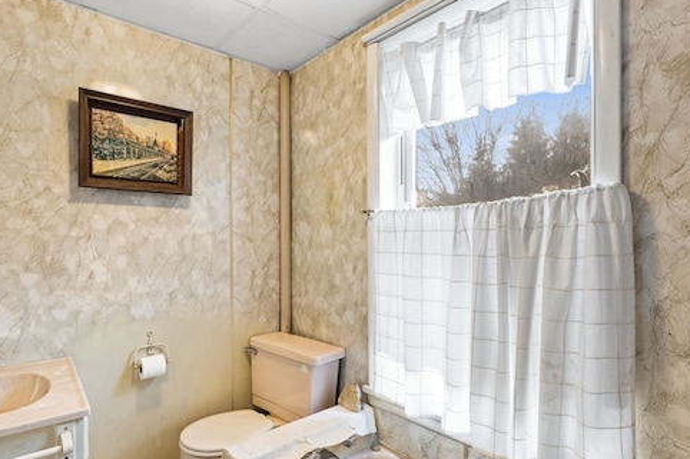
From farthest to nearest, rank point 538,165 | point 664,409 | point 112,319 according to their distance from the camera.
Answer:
1. point 112,319
2. point 538,165
3. point 664,409

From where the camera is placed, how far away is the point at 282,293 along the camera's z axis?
7.65 feet

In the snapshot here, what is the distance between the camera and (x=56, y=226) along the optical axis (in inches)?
63.5

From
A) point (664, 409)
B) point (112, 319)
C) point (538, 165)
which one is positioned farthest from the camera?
point (112, 319)

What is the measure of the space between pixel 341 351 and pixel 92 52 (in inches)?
74.1

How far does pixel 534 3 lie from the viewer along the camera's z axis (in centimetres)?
133

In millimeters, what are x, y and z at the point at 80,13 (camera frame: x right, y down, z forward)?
(-1224, -994, 1718)

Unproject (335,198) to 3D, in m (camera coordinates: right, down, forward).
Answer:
(-0.06, -0.17, 2.07)

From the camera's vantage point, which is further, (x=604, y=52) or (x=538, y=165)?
(x=538, y=165)

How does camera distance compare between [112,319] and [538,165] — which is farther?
[112,319]

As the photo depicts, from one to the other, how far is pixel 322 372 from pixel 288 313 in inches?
21.7

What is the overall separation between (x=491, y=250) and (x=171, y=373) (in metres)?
1.68

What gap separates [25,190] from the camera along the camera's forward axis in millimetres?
1544

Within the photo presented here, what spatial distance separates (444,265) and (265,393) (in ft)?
4.16

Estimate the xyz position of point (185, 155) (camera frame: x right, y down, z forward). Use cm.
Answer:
(-85, -39, 196)

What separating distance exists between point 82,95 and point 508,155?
1.83m

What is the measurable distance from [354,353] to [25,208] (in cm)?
164

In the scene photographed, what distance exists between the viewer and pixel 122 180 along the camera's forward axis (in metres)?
1.76

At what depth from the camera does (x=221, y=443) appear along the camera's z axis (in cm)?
166

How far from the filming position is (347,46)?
6.69 feet

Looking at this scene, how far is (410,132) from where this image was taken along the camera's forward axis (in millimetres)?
1843

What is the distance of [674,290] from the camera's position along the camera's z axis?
3.47ft

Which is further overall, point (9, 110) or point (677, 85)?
point (9, 110)
